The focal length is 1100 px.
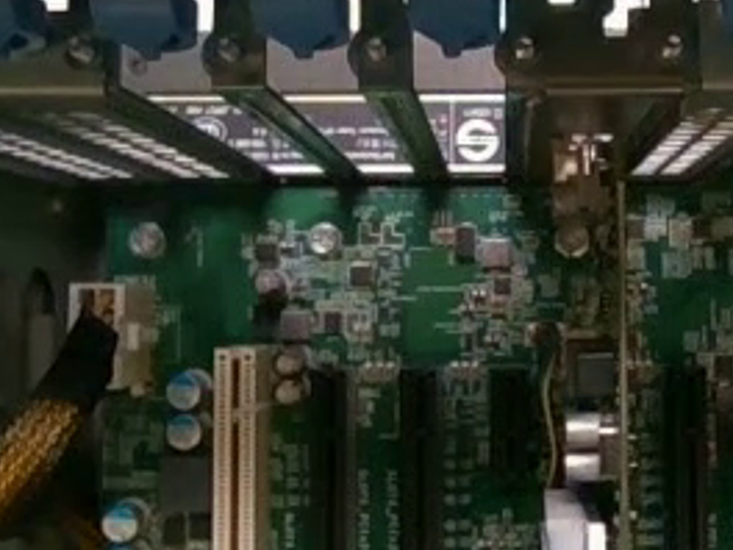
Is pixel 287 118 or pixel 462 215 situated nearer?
pixel 287 118

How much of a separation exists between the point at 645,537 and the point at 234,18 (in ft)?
0.518

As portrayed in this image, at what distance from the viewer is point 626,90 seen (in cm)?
14.6

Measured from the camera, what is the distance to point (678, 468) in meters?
0.244

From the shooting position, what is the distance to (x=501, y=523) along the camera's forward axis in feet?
0.833

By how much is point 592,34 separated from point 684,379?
0.123 m

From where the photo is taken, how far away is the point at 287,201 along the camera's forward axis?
26.3 centimetres

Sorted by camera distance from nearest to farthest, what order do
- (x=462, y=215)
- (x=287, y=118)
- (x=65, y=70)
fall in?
(x=65, y=70), (x=287, y=118), (x=462, y=215)

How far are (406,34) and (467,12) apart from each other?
0.013 m

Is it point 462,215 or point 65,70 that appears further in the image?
point 462,215

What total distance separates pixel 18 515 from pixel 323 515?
0.242ft

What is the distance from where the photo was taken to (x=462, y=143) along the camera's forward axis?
25.6 cm

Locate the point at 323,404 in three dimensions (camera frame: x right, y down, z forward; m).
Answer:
(-0.009, 0.029, 0.256)

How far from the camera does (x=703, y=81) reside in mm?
145

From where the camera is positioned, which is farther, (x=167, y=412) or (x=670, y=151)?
(x=167, y=412)

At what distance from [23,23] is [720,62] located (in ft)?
0.304

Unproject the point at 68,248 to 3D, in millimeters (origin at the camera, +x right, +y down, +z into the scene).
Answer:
(-68, -6, 265)

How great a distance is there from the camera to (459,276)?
0.845 ft

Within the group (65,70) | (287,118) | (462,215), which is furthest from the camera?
(462,215)

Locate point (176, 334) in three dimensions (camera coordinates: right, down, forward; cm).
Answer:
(-4.3, 1.4, 26.5)

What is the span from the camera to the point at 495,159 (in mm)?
247

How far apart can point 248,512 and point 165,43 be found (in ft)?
0.423

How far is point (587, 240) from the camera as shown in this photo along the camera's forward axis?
251 mm
